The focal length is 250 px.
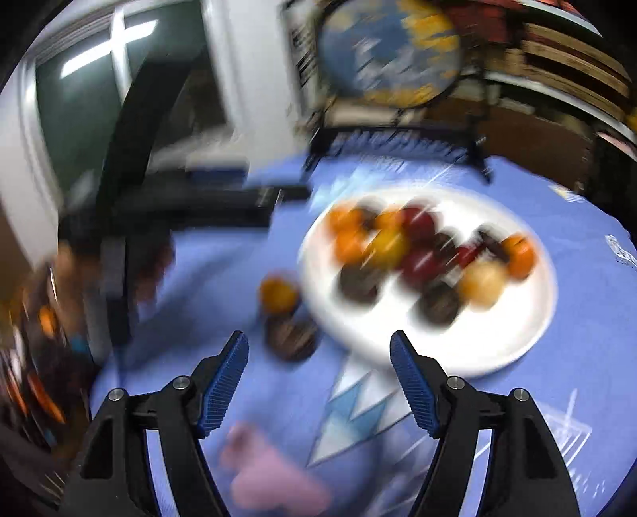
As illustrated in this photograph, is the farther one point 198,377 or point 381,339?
point 381,339

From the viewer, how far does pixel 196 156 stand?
1.090m

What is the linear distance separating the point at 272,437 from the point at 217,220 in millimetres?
142

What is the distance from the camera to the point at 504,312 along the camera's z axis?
6.76 inches

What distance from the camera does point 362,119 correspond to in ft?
3.922

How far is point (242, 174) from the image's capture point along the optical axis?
225 millimetres

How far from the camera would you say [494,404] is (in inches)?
2.48

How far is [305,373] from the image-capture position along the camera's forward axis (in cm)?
17.5

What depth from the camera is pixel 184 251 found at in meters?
0.321

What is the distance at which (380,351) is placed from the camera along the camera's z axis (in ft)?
0.477

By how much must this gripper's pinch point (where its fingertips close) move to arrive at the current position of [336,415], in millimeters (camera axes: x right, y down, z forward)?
(10, 63, 18)

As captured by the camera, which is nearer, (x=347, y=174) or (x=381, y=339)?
(x=381, y=339)

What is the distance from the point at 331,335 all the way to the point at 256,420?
9.0 cm

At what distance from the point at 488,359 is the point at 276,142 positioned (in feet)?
4.922

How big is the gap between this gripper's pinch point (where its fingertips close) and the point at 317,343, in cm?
6.3

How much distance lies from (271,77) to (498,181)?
1.315 metres

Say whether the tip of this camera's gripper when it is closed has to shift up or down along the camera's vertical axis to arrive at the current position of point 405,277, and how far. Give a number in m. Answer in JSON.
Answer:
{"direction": "up", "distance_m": 0.031}

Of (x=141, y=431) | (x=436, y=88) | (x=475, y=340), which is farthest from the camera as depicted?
(x=436, y=88)

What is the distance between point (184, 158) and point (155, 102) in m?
1.309

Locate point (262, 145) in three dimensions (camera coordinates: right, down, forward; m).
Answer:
(-0.337, -0.733, 1.276)

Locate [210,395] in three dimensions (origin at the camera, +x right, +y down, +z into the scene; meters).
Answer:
(-0.038, 0.043, 0.071)

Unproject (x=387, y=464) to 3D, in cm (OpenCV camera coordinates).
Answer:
(4.3, 12.3, 11.5)

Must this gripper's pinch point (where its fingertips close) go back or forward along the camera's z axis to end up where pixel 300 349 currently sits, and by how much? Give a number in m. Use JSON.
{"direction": "forward", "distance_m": 0.042}

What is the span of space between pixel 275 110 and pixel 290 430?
4.964 ft

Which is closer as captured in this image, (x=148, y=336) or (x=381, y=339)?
(x=381, y=339)

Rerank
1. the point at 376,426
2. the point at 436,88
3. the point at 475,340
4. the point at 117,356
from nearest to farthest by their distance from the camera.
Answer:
the point at 376,426 → the point at 475,340 → the point at 117,356 → the point at 436,88

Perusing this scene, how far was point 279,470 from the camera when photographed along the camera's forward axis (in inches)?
4.69
